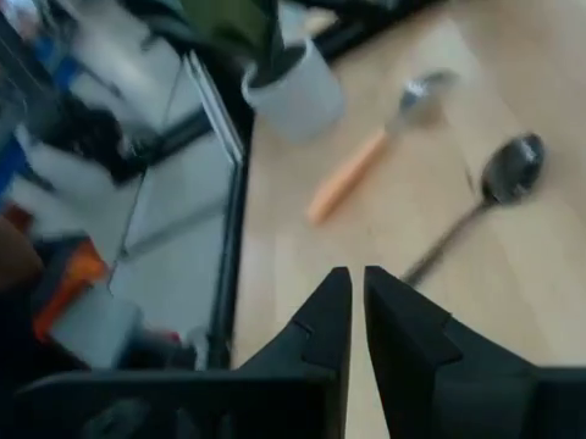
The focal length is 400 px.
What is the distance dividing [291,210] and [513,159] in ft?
0.701

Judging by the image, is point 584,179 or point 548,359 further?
point 584,179

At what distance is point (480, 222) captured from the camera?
0.901 feet

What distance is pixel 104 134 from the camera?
0.647 meters

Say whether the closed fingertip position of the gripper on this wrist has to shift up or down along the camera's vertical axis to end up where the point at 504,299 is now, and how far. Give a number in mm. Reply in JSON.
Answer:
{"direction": "down", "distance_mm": 31}

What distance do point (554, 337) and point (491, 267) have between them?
0.187 ft

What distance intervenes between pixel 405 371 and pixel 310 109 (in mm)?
392

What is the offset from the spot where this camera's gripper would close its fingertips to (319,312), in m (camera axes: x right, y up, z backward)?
(-0.014, 0.001, 0.032)

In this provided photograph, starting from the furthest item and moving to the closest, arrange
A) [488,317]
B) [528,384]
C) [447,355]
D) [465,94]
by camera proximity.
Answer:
[465,94] > [488,317] > [447,355] > [528,384]

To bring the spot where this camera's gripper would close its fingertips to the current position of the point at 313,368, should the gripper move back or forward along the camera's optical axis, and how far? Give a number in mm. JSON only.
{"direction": "back", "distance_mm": 51}

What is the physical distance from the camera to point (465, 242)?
27.3cm

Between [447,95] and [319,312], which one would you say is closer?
[319,312]

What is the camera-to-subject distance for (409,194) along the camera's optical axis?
1.073ft

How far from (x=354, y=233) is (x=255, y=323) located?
118 mm

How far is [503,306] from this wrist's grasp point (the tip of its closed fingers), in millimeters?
173

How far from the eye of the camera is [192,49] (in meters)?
0.536

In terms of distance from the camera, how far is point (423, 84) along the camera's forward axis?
395 millimetres

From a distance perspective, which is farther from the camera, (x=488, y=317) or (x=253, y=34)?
(x=253, y=34)

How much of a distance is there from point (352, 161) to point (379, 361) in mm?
296

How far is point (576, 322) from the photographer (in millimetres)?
207

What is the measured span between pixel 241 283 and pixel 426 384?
33.9 cm

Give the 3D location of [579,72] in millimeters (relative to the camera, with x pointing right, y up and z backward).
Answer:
(227, 117, -294)

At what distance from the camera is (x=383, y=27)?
49.6cm

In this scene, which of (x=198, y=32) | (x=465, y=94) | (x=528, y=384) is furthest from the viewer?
(x=198, y=32)

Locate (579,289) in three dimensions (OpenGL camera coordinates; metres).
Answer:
(0.166, -0.041, -0.215)

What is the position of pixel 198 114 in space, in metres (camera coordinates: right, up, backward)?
(-0.146, 0.165, -0.630)

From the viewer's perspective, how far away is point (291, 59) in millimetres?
443
